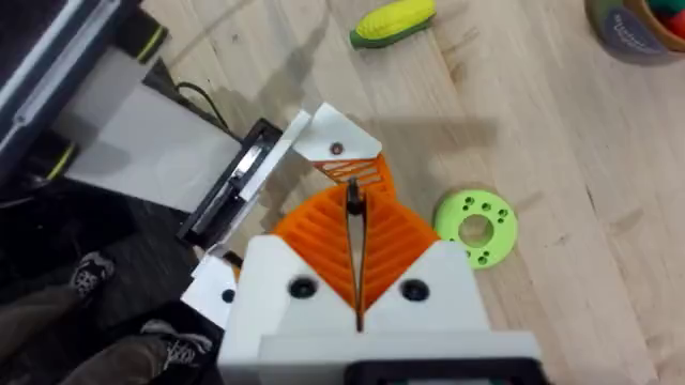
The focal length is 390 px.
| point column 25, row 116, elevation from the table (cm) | 30.8 |
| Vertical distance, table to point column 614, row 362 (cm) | 0.0 |
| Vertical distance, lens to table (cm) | 44.5 |
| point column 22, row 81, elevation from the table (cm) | 30.9 |
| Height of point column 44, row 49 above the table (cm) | 30.6 |
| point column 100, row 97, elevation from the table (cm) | 28.3 |
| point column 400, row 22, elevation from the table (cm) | 2.6 |
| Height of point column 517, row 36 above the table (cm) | 0.0 |
